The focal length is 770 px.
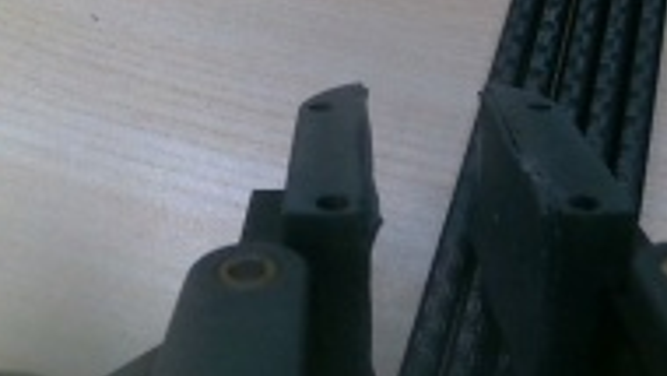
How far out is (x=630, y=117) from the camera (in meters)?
0.124

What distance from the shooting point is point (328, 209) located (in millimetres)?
76

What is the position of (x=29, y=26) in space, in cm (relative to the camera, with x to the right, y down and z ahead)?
(-5.7, -3.0, 14.2)

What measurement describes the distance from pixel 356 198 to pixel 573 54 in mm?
69

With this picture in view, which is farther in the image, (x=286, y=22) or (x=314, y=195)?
(x=286, y=22)

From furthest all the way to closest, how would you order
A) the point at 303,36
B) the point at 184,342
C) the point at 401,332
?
the point at 303,36 → the point at 401,332 → the point at 184,342

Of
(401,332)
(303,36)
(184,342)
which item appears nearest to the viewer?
(184,342)

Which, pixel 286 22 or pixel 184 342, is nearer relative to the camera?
pixel 184 342

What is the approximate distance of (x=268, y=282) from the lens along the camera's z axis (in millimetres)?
69

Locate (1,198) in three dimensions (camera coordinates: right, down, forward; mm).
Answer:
(-55, 1, 129)

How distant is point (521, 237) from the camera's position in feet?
0.256

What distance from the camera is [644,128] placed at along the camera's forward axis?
0.405 ft

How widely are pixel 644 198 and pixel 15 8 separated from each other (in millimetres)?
118

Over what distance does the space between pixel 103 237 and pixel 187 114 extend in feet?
0.081

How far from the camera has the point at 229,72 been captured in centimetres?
13.5

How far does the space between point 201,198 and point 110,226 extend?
0.015 meters

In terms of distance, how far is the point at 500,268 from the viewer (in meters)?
0.086

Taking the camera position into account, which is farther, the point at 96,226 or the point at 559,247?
the point at 96,226

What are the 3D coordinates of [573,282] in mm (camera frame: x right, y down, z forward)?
(22, 9, 72)

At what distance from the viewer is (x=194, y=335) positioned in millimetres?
63

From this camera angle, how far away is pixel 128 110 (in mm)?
133
